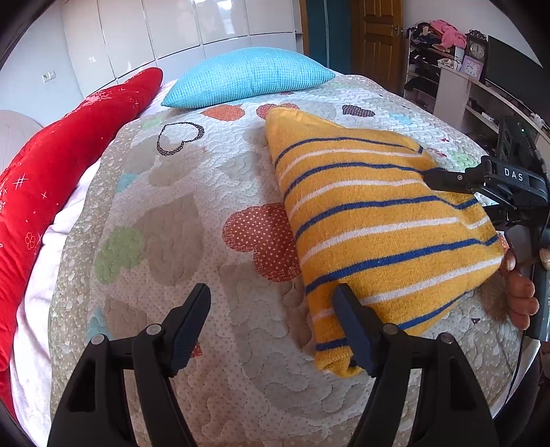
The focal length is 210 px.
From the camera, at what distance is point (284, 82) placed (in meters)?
0.432

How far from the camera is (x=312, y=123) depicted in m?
0.248

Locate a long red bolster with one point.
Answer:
(69, 155)

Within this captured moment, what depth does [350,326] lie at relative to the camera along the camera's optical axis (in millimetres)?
84

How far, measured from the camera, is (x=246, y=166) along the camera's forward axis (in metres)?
0.277

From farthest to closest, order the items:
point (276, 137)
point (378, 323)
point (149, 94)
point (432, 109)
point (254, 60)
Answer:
point (432, 109)
point (149, 94)
point (254, 60)
point (276, 137)
point (378, 323)

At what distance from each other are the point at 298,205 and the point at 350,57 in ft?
11.413

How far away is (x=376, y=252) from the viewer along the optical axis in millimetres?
117

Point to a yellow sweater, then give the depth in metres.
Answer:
(378, 220), 0.127 metres

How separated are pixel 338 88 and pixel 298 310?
1.921ft

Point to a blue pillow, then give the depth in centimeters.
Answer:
(251, 77), 40.4 centimeters

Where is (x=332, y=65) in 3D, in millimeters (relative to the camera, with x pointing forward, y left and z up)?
(2350, -896, 2445)

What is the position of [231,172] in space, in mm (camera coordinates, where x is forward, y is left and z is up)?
(273, 54, 76)

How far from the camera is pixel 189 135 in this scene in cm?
36.9

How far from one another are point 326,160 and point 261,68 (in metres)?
0.403

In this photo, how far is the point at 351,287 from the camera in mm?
112

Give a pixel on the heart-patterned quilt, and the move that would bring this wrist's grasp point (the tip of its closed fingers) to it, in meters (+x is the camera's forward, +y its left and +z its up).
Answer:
[172,224], offset (0.098, 0.117, 0.041)

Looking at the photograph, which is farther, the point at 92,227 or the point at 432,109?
the point at 432,109

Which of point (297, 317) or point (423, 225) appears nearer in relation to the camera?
point (423, 225)

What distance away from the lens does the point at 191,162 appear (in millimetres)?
305

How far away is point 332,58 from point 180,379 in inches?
138.71
